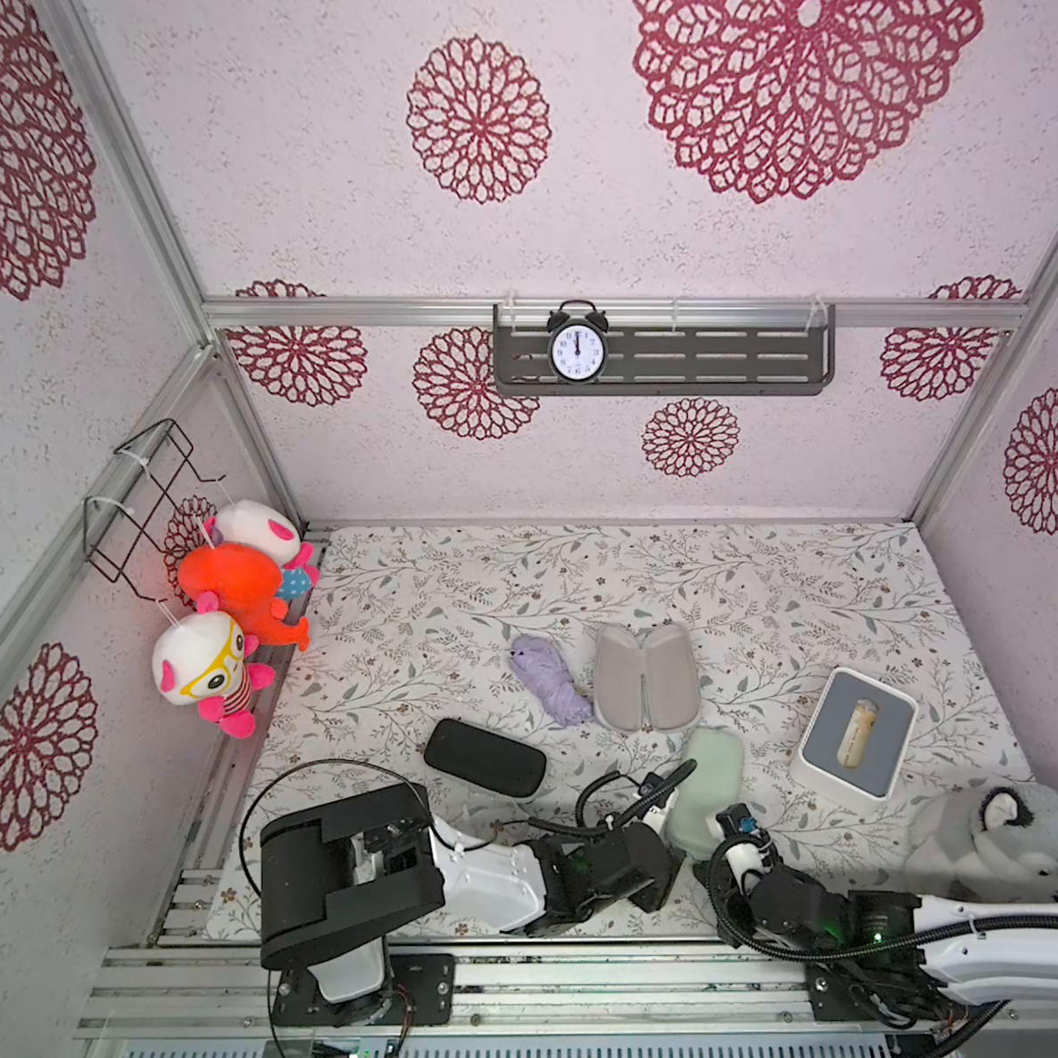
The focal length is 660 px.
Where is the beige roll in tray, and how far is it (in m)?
(852, 748), 0.929 m
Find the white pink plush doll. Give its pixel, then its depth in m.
(249, 524), 0.955 m
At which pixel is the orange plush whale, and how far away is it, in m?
(222, 576), 0.902 m
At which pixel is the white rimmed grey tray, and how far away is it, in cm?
(855, 737), 94.2 cm
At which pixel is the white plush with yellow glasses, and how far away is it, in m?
(201, 658), 0.821 m
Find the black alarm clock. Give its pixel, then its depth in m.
(578, 351), 0.918 m
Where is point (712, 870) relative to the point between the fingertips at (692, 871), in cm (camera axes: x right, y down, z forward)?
1.6, -2.3, -5.0
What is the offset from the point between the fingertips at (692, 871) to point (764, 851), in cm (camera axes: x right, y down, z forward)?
6.1, -6.9, -10.8
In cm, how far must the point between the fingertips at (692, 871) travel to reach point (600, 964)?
15.6
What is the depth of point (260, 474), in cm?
114.7
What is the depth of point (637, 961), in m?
0.786
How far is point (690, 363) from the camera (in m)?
0.958
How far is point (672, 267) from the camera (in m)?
0.916
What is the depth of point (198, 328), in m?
0.941
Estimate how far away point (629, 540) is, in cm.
122.6
